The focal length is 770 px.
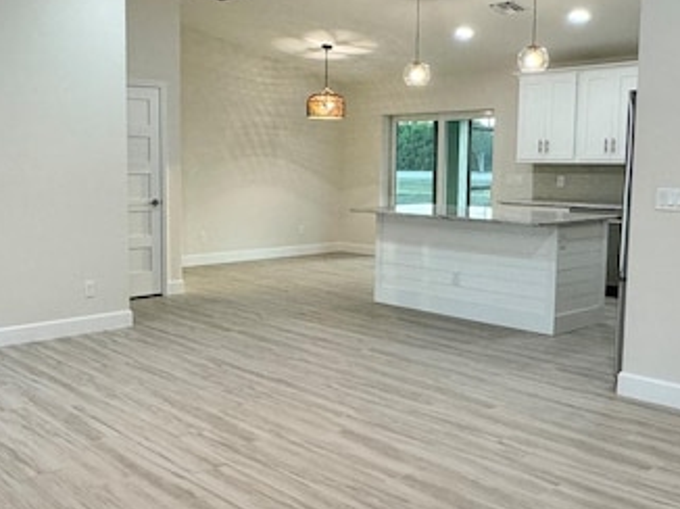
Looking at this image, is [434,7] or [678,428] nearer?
[678,428]

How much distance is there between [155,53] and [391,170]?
459cm

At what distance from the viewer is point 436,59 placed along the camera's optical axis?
31.3 feet

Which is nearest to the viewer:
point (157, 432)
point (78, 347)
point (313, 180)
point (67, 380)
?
point (157, 432)

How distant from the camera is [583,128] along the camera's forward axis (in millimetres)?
8472

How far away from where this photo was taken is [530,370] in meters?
5.13

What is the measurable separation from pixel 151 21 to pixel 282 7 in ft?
5.15

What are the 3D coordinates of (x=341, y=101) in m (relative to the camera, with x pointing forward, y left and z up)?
(9.77, 0.01, 1.93)

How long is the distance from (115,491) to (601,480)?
201 centimetres

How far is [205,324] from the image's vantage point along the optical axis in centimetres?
632

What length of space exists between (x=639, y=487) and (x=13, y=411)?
301 cm

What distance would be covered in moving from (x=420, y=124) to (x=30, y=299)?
22.1 feet

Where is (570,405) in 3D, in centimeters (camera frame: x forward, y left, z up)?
(442, -123, -82)

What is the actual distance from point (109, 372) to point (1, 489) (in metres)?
1.78

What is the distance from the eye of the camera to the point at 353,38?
9.15m

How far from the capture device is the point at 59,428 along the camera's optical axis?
3.74 meters

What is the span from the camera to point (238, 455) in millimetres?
3482

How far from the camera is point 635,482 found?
3.39 meters

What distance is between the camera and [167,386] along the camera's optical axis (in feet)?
14.8

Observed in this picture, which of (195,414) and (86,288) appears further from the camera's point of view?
(86,288)

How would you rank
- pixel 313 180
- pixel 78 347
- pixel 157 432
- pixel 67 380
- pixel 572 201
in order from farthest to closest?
pixel 313 180, pixel 572 201, pixel 78 347, pixel 67 380, pixel 157 432

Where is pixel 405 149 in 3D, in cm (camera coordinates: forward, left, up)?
(1106, -89, 149)

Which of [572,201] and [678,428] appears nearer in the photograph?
[678,428]
